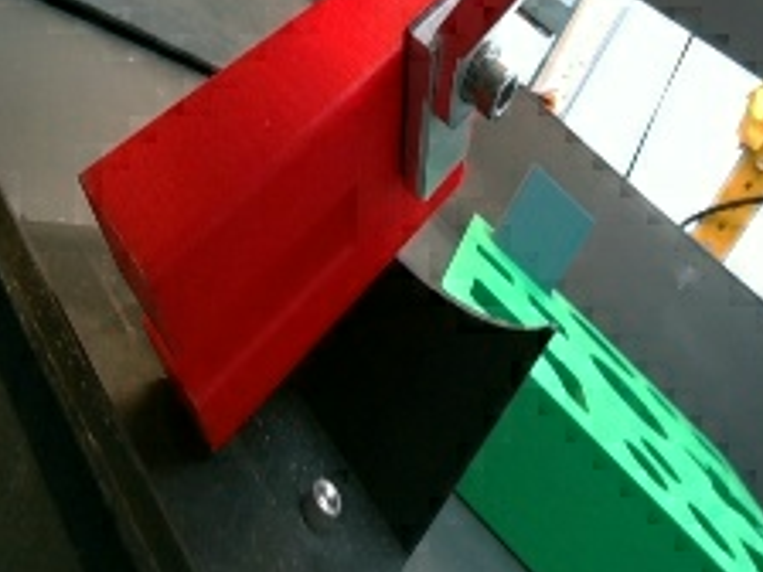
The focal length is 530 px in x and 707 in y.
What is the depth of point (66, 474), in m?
0.116
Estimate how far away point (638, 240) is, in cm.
53.2
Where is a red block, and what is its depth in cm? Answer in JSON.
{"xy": [253, 212], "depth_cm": 10.1}
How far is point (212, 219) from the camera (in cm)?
9.5
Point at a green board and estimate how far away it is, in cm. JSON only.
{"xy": [631, 515], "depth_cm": 20.1}
